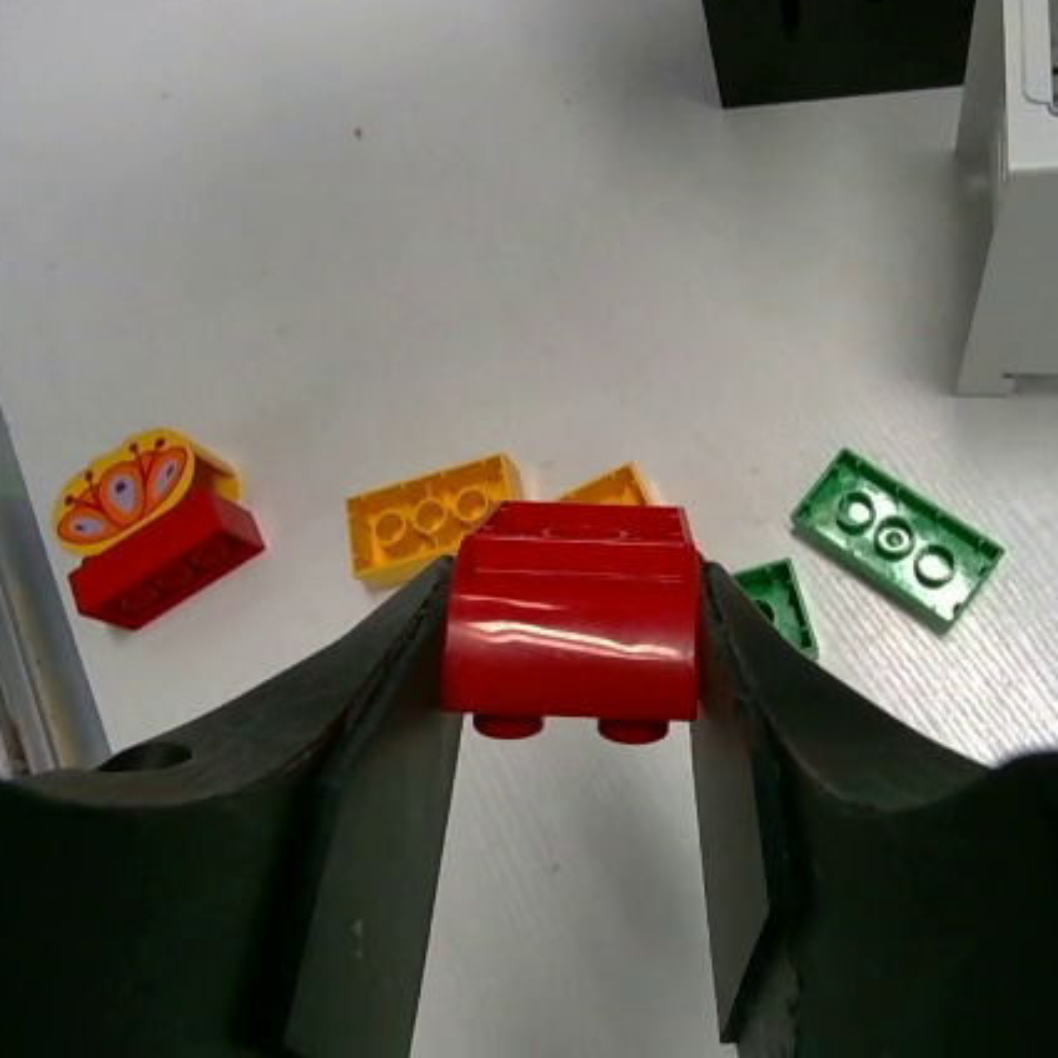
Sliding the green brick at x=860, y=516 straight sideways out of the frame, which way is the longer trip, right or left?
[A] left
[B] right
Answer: [A]
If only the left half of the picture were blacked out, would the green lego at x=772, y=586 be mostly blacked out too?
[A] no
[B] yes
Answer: [A]
